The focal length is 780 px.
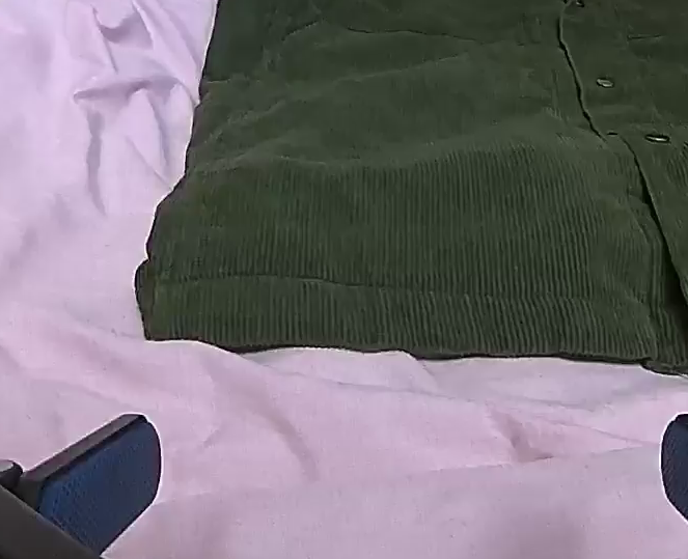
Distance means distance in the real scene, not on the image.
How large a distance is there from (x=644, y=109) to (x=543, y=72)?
0.07 m

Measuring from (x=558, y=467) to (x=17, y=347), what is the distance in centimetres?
18.0

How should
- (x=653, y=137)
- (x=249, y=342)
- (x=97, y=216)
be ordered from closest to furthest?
(x=249, y=342) < (x=97, y=216) < (x=653, y=137)

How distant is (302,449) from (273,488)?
20mm

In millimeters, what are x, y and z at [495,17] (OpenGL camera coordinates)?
(107, 188, -541)

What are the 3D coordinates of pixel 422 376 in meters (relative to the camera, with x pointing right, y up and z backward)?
(0.029, -0.036, -0.289)

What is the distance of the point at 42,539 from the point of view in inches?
3.17

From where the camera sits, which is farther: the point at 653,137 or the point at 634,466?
the point at 653,137

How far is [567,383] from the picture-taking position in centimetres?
30.1

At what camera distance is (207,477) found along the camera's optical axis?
233 millimetres

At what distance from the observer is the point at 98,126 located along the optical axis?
1.227ft

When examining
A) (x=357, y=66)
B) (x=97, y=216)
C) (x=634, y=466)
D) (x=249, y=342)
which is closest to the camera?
(x=634, y=466)

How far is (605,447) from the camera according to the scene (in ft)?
0.87

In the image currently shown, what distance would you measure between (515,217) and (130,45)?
0.24 m

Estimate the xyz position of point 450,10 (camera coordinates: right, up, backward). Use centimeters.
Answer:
(7.5, 19.3, -54.5)

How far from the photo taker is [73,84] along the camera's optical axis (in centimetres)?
37.4

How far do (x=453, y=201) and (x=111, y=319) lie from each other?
5.89 inches

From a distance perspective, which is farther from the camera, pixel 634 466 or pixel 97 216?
pixel 97 216

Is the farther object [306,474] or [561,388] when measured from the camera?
[561,388]

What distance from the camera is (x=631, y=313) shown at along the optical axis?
325 millimetres

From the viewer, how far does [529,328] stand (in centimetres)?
31.2

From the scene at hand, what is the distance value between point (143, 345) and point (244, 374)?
0.120ft

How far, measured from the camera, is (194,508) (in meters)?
0.22
